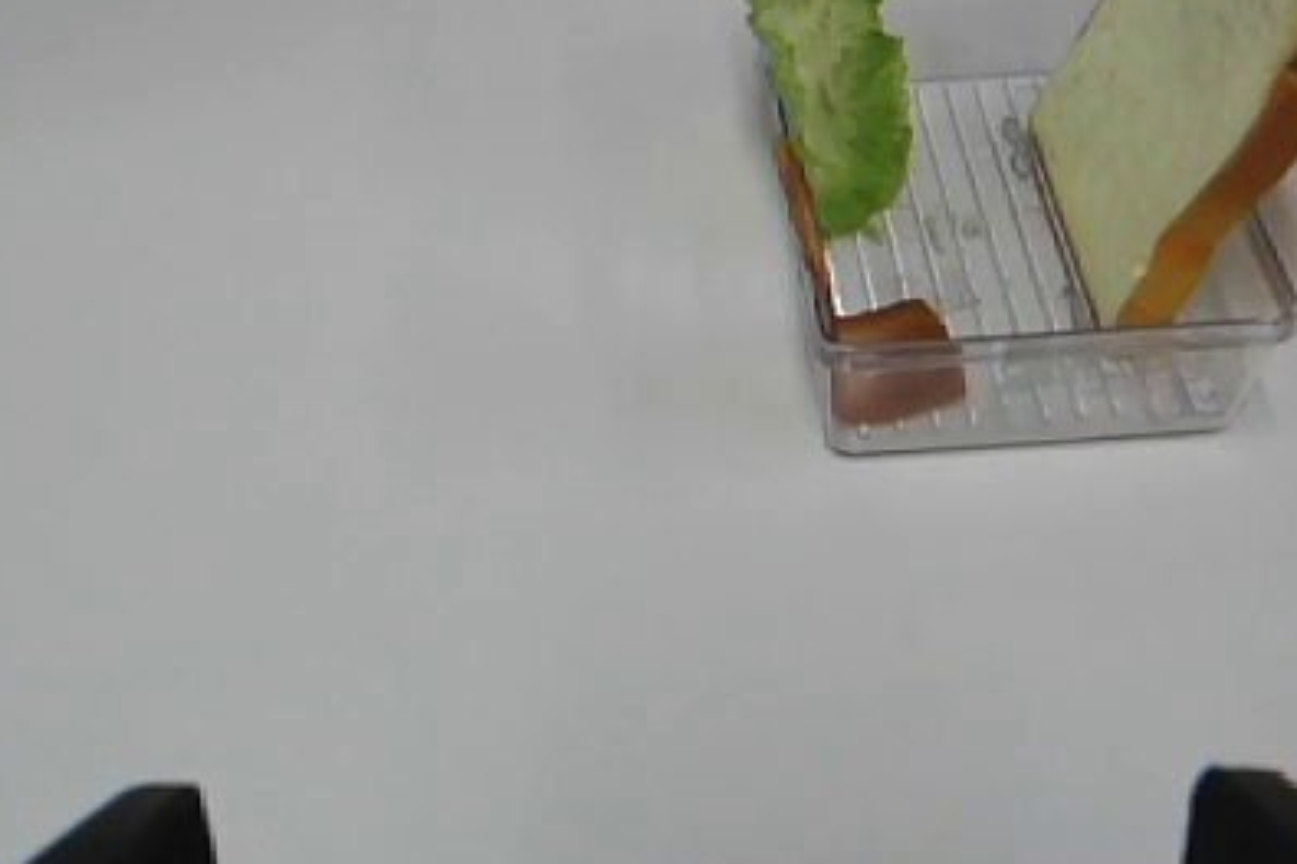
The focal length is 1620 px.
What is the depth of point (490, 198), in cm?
54.3
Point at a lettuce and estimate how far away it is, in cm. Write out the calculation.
Pixel: (822, 47)
Endpoints: (765, 64), (885, 20)
Apparent span = √((885 - 765)² + (64 - 20)²) = 128 px
True span ≈ 3.9 cm
Distance from the camera = focal length × true span / apparent span = 1620 × 3.9 / 128 = 49.4 cm
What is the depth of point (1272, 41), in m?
0.434
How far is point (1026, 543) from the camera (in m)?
0.453
